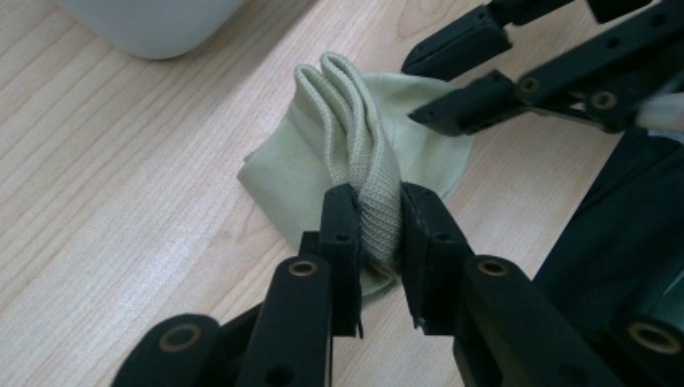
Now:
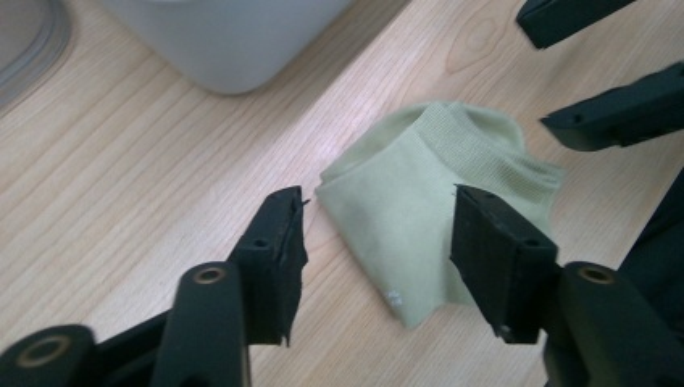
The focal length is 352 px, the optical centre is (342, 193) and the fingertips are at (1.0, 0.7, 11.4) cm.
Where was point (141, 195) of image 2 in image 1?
[56, 176]
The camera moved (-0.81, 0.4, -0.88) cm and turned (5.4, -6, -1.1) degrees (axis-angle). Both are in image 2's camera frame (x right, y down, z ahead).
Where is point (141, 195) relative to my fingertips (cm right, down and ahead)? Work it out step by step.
Same point in image 1: (56, 176)
Lens distortion: small
Corrected for the turn = (56, 176) rotated by (-5.4, 6, 1.1) degrees = (113, 205)
Disparity in x = 113 - 141 = -28 px
Pixels from centre = 113 - 342 = -229 px
Depth = (focal length * move right - pixels from centre * move ahead) / disparity = (352 * (-0.81) - (-229) * (-0.88)) / (-28) = (-285.12 - 201.52) / (-28) = -486.64 / (-28) = 17.4 cm
Right of the camera = (x - centre x) * depth / focal length = (141 - 342) * 17.4 / 352 = -9.9 cm
Down from the camera = (y - centre y) * depth / focal length = (195 - 193) * 17.4 / 352 = 0.1 cm
From the fingertips = (right, down, depth) - fingertips = (-9.9, 0.1, 17.4) - (1.0, 0.7, 11.4) = (-10.9, -0.6, 6.0) cm
Between the fingers? no
